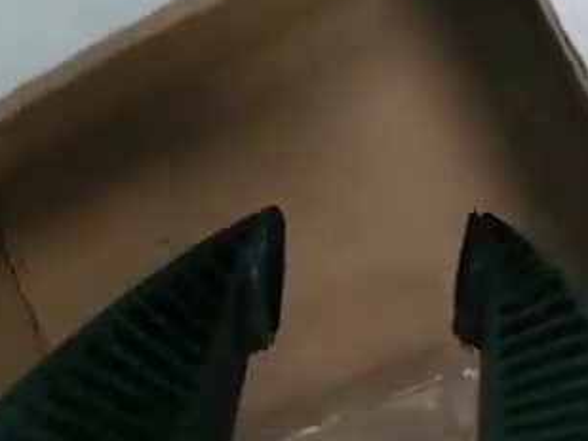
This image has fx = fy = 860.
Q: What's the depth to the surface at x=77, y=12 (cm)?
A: 22.2 cm
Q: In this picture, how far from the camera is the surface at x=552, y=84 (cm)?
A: 18.2 cm
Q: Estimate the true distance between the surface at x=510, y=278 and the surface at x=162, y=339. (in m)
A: 0.048 m
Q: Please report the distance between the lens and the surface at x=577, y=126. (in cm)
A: 18.1 cm
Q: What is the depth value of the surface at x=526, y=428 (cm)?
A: 9.3 cm
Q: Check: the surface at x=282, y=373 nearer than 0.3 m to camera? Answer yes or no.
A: yes
